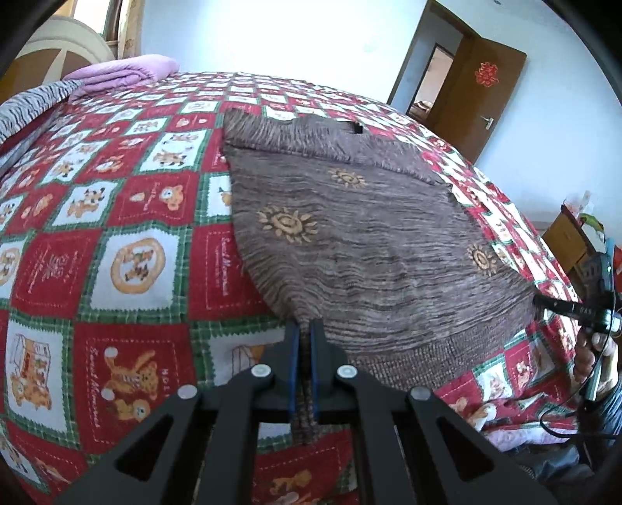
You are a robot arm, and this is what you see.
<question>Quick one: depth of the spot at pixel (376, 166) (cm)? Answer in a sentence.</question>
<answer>Seen from the camera, the spot at pixel (376, 166) lies at a depth of 37.6cm.</answer>
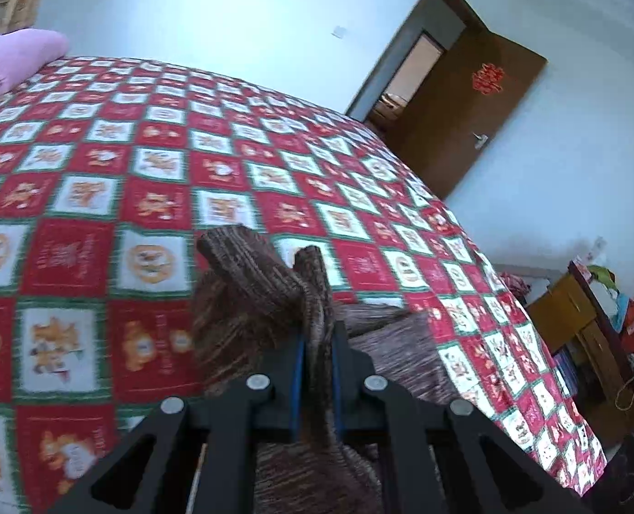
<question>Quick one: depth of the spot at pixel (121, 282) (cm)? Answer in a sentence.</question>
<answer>Seen from the camera, the spot at pixel (121, 282) lies at a depth of 21.3cm.</answer>
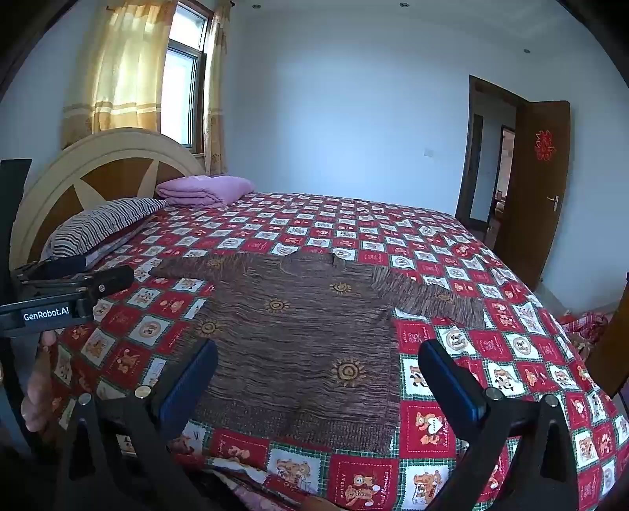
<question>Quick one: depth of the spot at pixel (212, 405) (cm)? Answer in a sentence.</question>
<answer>Seen from the camera, the spot at pixel (212, 405) lies at a depth of 29.4cm.</answer>
